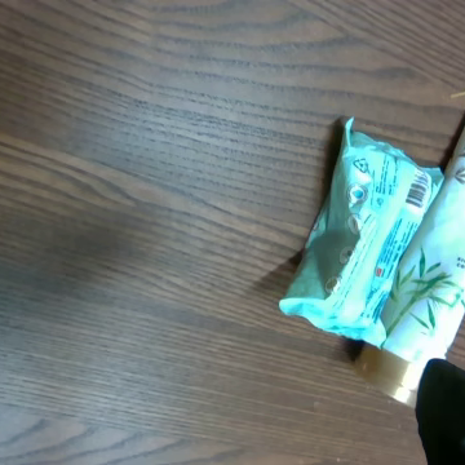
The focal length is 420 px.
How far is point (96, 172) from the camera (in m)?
0.23
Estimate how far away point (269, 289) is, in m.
0.28
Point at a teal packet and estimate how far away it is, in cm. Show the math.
Position in the image: (384, 189)
Endpoints: (328, 330), (395, 148)
Size in pixels = sqrt((395 - 328)**2 + (330 - 148)**2) = 194 px
True size ~ 12.0 cm
Depth = focal length * true size / size in pixels = 420 * 12.0 / 194 = 26.0 cm
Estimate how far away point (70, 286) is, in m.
0.24
